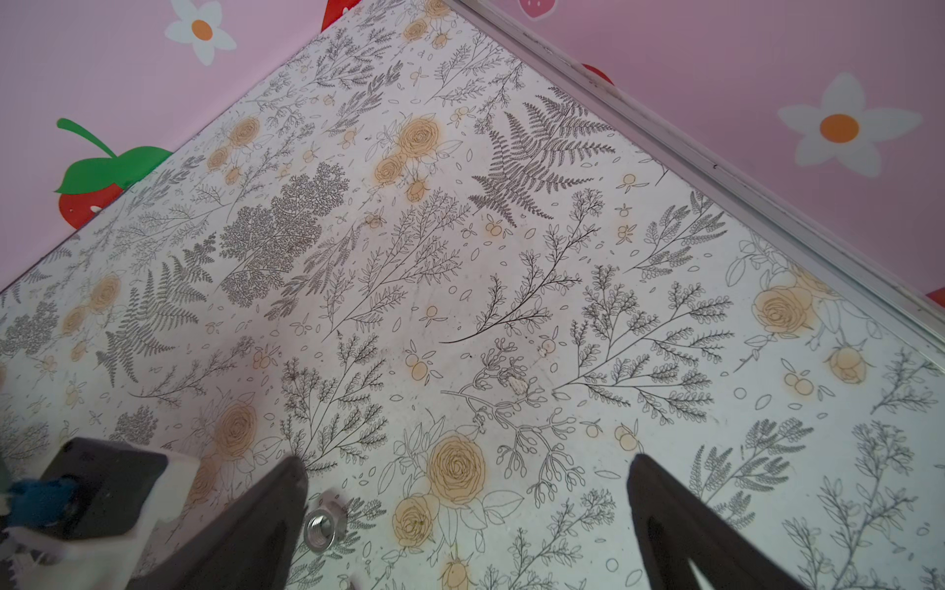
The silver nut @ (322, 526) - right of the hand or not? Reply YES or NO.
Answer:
NO
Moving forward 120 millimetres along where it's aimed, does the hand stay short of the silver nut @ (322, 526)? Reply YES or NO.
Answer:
NO
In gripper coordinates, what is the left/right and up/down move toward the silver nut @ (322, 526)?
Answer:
98 millimetres left; 144 millimetres down
